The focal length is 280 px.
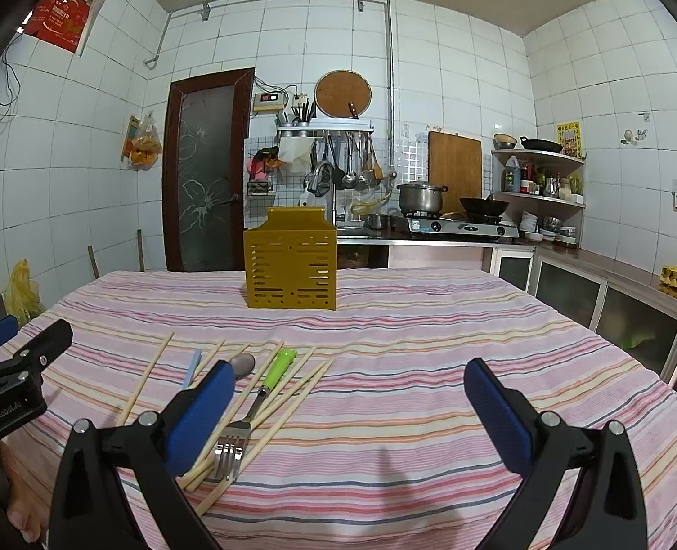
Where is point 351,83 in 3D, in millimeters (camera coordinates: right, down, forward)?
(78, -1267, 1521)

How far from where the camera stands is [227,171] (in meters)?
1.650

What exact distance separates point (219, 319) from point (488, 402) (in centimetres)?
39.8

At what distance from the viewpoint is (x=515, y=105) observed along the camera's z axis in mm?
1630

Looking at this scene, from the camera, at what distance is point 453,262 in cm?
135.3

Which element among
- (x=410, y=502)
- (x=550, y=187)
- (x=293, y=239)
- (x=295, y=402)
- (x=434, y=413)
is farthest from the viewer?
(x=550, y=187)

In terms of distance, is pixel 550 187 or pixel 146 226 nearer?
pixel 550 187

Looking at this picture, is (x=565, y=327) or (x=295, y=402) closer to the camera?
(x=295, y=402)

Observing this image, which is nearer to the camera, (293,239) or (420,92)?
(293,239)

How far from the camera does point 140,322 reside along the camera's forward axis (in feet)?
1.202

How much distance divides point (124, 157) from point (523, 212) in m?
2.921

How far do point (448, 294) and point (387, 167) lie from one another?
4.547 ft

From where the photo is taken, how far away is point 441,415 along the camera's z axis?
20.9cm

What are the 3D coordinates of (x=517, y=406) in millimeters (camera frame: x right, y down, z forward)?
(54, 40, 65)

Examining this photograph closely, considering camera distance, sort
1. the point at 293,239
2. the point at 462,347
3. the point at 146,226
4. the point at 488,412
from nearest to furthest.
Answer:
the point at 488,412
the point at 462,347
the point at 293,239
the point at 146,226

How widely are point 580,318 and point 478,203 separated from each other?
88.1cm

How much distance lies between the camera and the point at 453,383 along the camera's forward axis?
253 millimetres

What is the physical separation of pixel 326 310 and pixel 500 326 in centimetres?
27.6

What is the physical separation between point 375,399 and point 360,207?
1573mm

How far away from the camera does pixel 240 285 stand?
561mm

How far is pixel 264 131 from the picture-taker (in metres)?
1.582

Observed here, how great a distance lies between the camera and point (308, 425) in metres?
0.204

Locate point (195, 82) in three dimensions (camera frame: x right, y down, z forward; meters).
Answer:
(-1.035, -1.369, 1.426)
